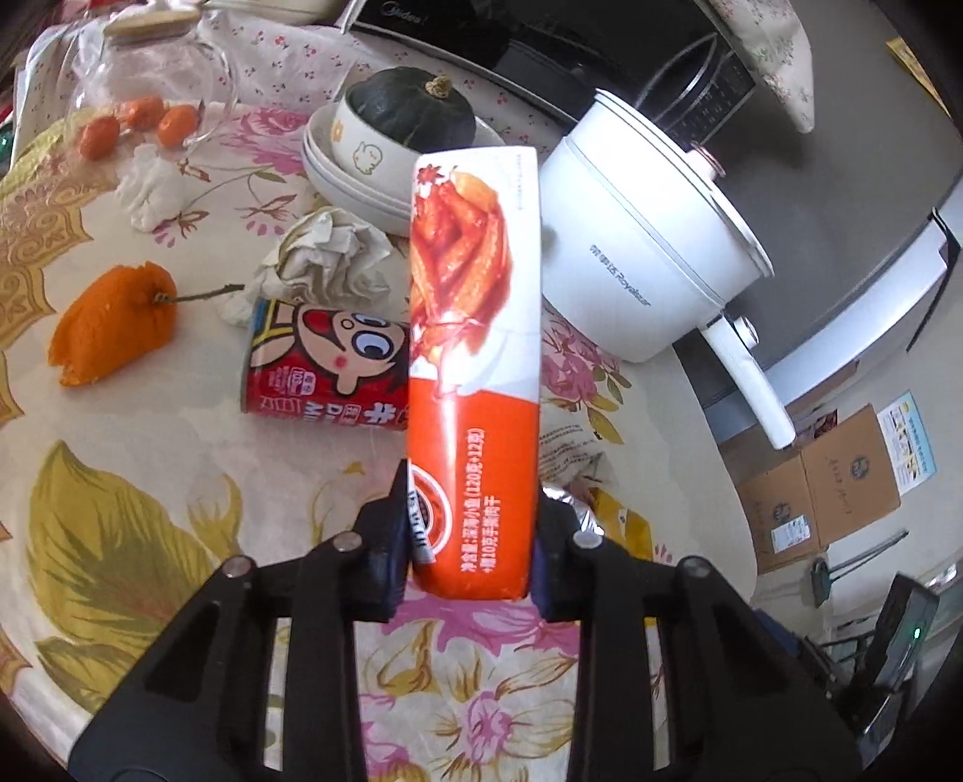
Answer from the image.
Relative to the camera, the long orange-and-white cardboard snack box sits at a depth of 9 cm.
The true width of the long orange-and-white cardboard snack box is 3 cm.
